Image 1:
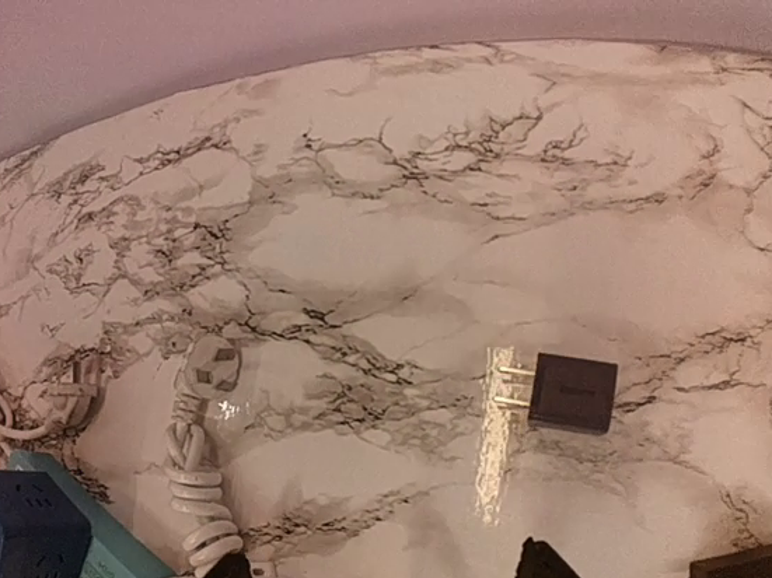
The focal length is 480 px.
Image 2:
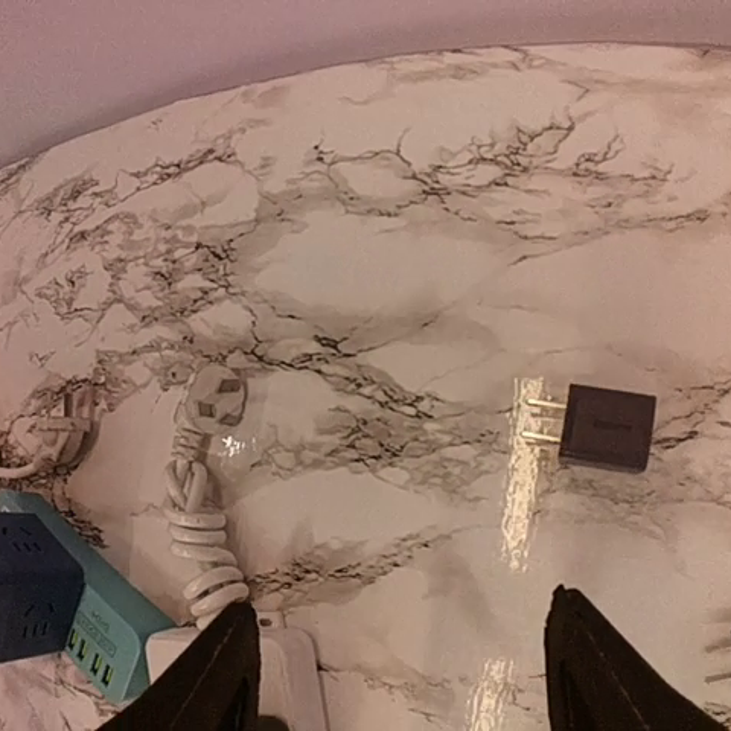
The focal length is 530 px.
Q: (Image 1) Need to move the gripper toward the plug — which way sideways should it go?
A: Right.
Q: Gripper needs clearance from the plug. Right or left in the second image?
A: Left.
